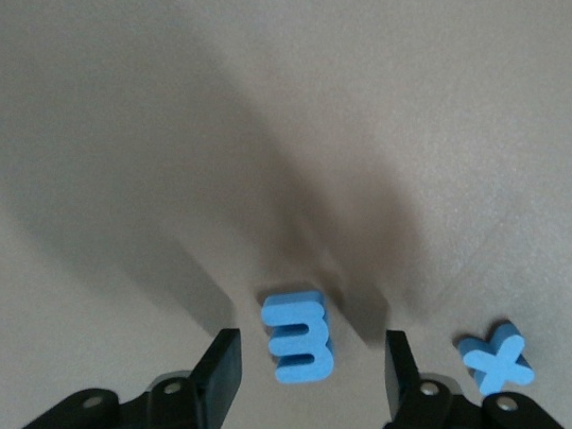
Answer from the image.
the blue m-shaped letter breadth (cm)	2.3
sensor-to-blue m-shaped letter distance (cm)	15.7
